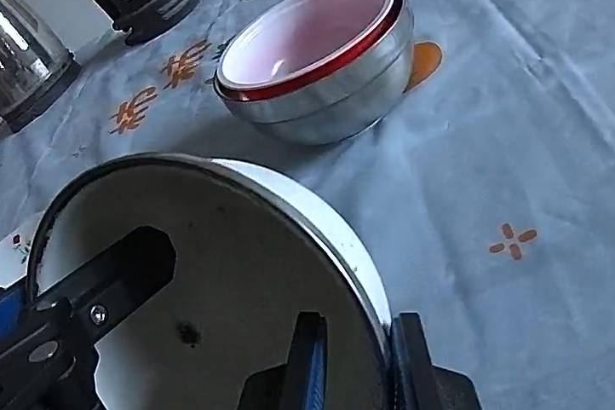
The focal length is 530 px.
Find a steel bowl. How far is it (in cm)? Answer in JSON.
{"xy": [329, 108], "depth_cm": 27.4}
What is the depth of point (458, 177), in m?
0.259
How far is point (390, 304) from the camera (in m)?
0.225
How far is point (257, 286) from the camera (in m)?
0.149
